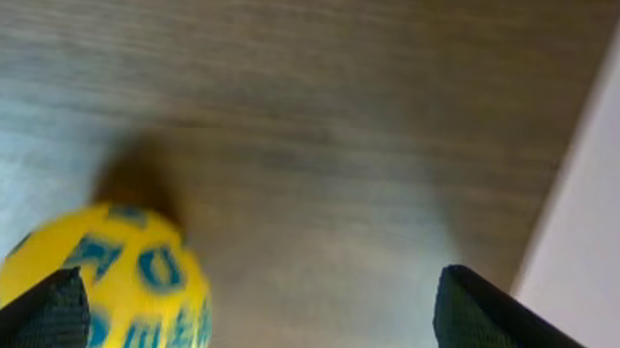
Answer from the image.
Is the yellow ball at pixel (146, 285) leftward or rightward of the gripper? left
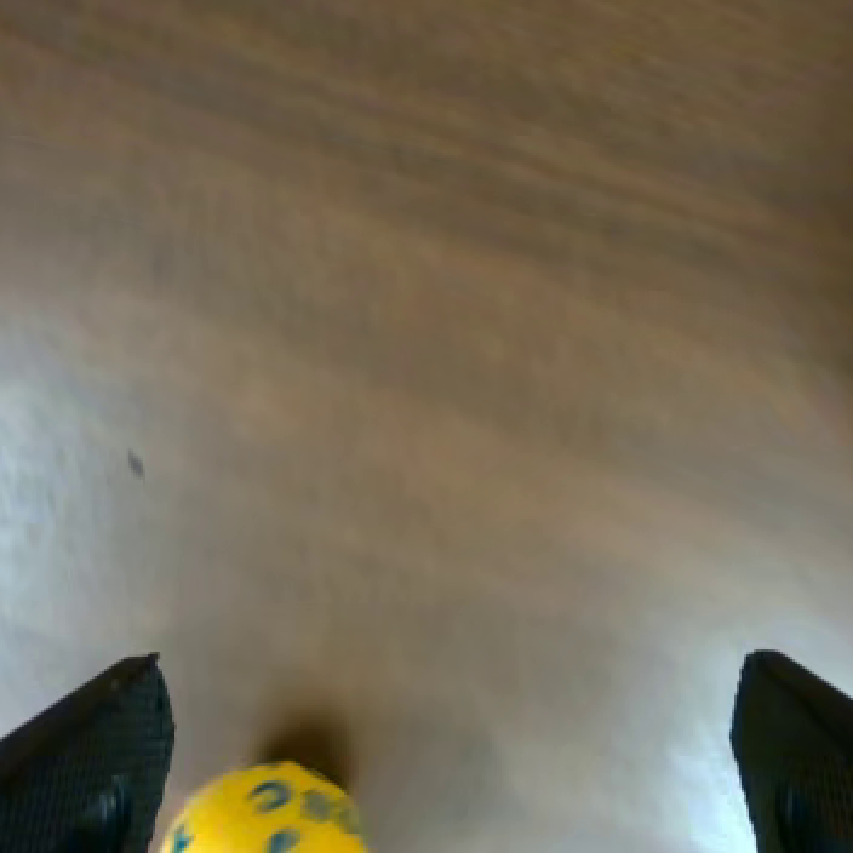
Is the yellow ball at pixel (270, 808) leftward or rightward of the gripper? left
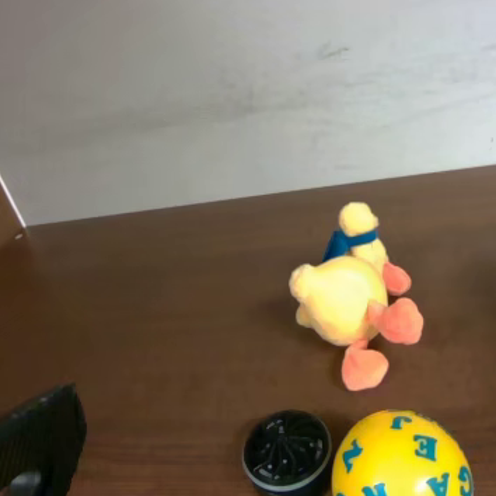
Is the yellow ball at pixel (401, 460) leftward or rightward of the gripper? right
